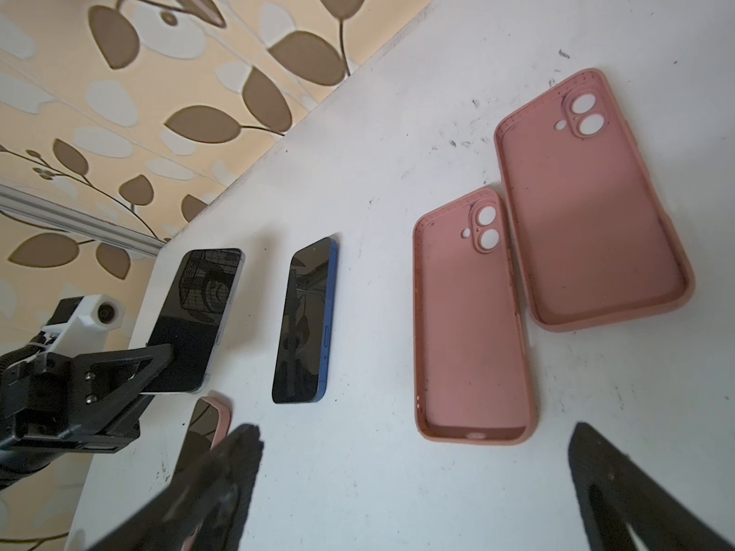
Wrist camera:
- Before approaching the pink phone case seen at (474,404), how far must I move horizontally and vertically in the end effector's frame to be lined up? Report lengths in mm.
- It's 38 millimeters to the right and 65 millimeters down.
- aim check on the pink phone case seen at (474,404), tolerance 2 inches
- no
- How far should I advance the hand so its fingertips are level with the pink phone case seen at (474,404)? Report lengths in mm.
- About 69 millimeters along the axis.
